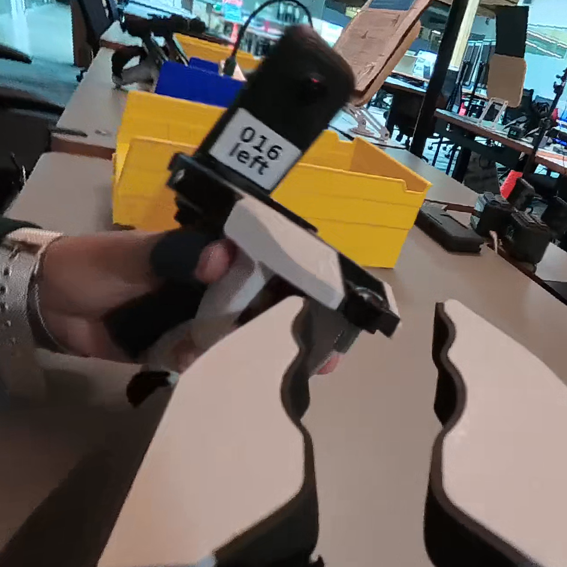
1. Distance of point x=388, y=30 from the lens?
120.6 cm
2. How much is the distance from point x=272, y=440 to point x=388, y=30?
131.8 cm
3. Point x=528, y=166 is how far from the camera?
219.1 cm
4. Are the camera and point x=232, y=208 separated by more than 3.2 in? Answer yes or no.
yes
